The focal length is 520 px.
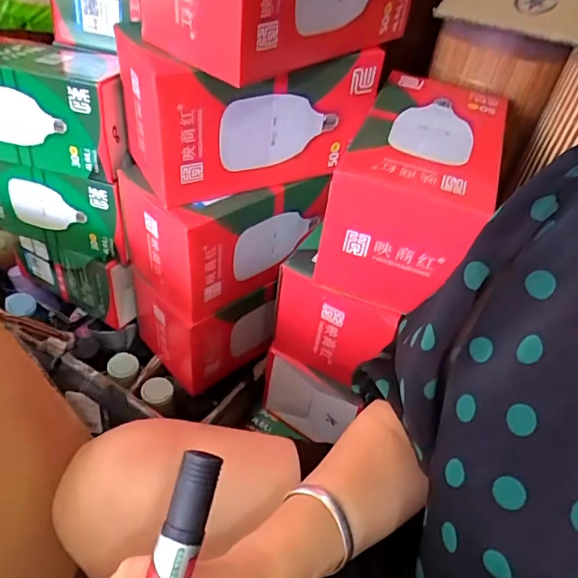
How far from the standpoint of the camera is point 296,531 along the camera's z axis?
0.308 metres

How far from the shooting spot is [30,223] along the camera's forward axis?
61.8 centimetres

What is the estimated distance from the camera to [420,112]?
49.8 centimetres

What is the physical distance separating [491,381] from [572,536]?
84 mm

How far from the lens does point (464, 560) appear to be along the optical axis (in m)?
0.282

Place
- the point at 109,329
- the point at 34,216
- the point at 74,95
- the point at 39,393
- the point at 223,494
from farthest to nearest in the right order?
the point at 109,329, the point at 34,216, the point at 74,95, the point at 39,393, the point at 223,494

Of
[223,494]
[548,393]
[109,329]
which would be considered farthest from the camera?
[109,329]

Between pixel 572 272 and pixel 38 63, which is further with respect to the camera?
pixel 38 63

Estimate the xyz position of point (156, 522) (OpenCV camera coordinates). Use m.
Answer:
(-0.095, 0.168, 0.370)

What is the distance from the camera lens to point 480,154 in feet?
1.472

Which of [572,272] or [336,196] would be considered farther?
[336,196]

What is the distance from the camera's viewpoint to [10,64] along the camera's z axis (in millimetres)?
518

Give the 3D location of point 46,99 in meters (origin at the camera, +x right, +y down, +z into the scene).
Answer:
(-0.238, -0.186, 0.508)

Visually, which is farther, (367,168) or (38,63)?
(38,63)

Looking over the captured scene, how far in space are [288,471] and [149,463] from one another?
0.358 feet

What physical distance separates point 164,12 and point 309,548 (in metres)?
0.470

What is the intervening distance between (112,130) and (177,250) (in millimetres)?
147

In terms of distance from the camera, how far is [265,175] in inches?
20.73

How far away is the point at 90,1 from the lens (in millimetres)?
542

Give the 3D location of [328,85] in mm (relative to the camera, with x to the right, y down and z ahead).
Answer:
(37, -193, 492)

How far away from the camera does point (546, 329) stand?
0.273 metres

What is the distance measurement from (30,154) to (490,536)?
1.805 ft

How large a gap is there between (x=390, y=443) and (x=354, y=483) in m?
0.042
